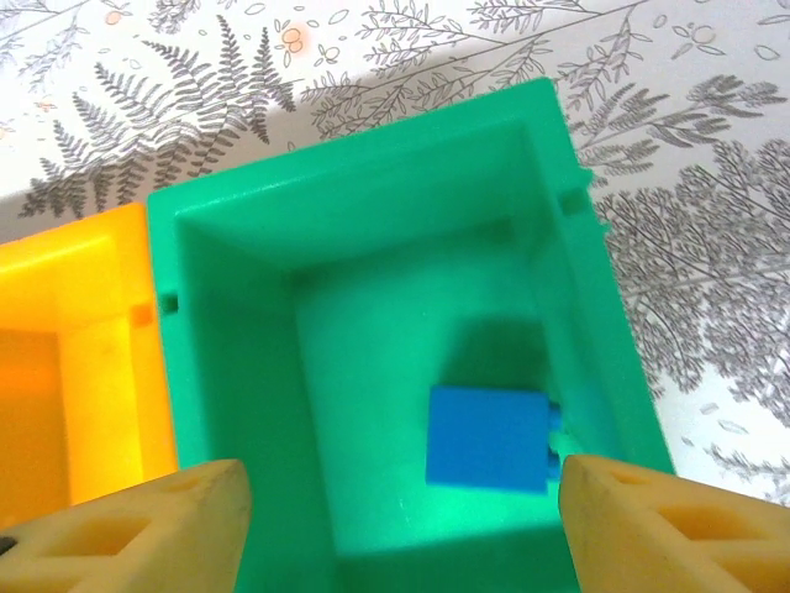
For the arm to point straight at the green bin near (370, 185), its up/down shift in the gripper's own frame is 4.1 cm up.
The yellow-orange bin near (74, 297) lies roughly 15.7 cm from the fingertips.
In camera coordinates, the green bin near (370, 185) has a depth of 14.3 cm.
